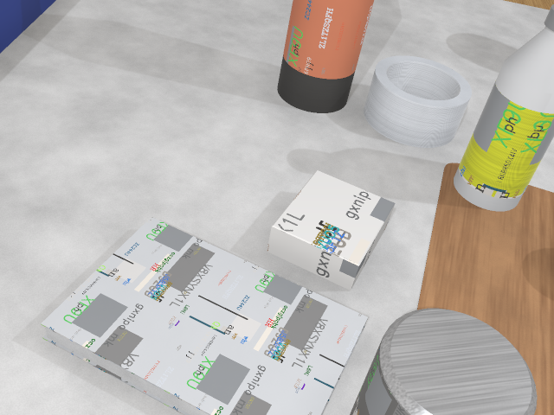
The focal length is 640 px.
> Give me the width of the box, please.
7.3cm.
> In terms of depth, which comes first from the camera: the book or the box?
The book.
